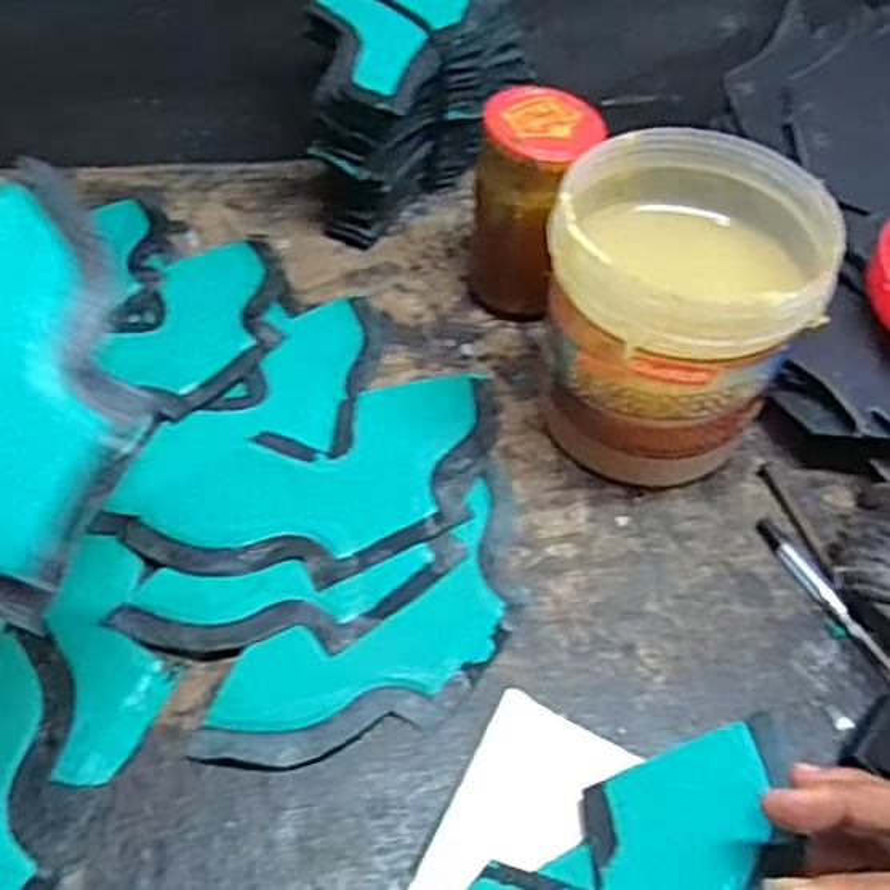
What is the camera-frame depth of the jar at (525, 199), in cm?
49.7
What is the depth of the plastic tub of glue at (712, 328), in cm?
43.9
